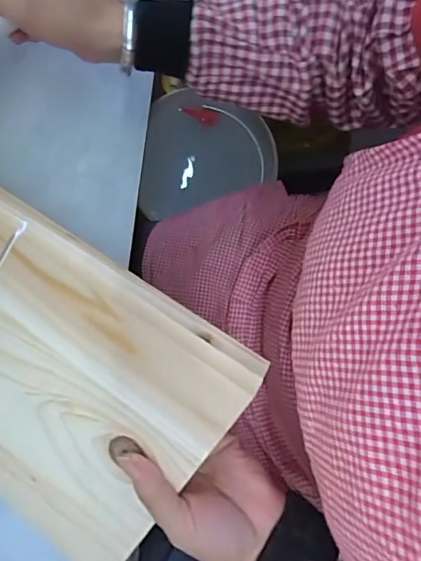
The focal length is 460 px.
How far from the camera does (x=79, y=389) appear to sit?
35.7 centimetres

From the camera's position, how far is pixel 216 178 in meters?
0.782

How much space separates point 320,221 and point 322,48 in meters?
0.139

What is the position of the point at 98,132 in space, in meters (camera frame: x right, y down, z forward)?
(-0.109, -0.144, 0.421)

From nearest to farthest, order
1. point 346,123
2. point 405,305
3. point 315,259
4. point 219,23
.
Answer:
1. point 405,305
2. point 315,259
3. point 219,23
4. point 346,123

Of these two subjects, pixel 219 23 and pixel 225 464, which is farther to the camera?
pixel 225 464

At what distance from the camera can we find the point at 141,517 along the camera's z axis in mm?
378

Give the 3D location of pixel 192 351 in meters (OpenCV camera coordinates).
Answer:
(-0.013, 0.044, 0.335)

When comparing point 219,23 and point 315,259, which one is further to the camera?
point 219,23

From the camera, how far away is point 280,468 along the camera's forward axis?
20.25 inches

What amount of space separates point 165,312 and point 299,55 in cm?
20.9

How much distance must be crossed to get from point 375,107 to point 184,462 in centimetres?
29.1

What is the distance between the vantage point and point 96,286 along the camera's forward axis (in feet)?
1.093

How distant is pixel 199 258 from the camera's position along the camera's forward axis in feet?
1.792

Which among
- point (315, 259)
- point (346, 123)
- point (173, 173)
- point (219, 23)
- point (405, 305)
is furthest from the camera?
point (173, 173)

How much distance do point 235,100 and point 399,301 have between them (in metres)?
0.222

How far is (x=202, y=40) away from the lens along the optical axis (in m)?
0.305

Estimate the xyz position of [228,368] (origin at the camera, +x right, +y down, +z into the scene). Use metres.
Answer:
(0.011, 0.055, 0.336)

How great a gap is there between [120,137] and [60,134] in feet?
0.186

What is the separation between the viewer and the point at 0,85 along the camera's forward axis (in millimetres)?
388

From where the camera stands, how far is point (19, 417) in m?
0.374

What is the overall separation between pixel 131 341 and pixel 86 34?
22.1 cm

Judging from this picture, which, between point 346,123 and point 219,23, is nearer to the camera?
point 219,23
